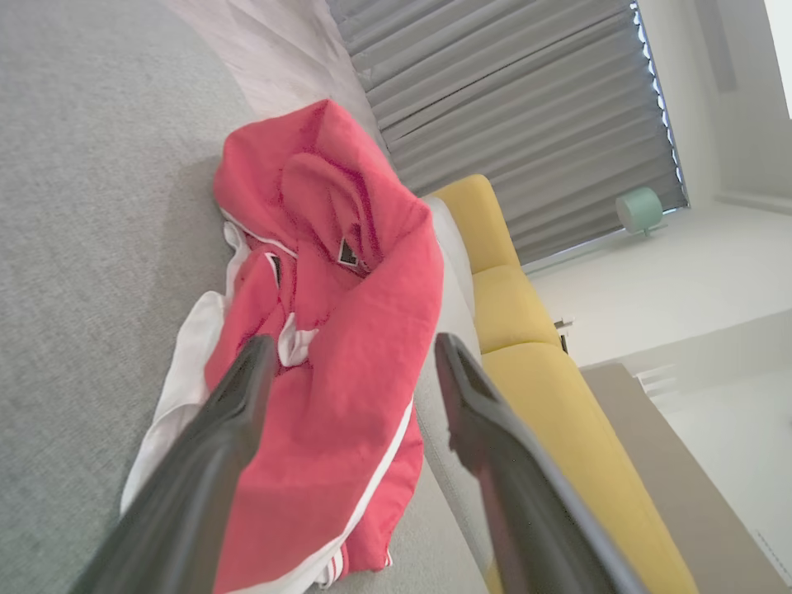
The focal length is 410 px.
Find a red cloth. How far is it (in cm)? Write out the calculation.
Position in the image: (313, 192)
Endpoints: (313, 553), (334, 103)
Size in the image = √((334 - 313)² + (553 - 103)²) = 450 px
True size ≈ 20.6 cm
Distance = focal length × true size / size in the image = 410 × 20.6 / 450 = 18.8 cm
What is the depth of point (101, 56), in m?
0.219
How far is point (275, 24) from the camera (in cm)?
174.0
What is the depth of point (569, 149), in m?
3.092
